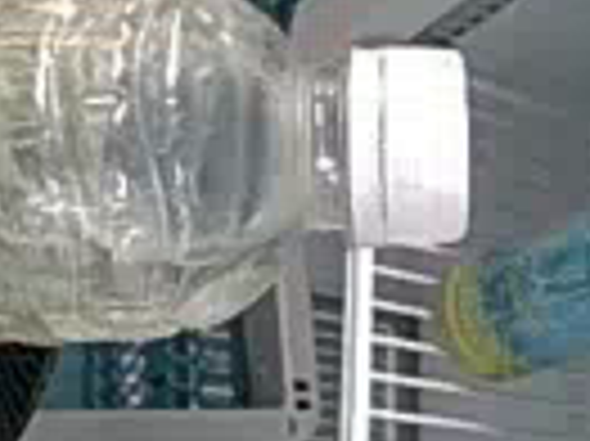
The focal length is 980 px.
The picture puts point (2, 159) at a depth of 13 cm.
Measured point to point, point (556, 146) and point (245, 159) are 48 cm apart.
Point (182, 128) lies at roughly 14 cm from the camera.
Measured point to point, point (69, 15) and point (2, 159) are 2 cm apart.
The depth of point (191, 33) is 14 cm.
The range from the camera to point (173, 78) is 14 cm.
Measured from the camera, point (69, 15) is 14 cm away.
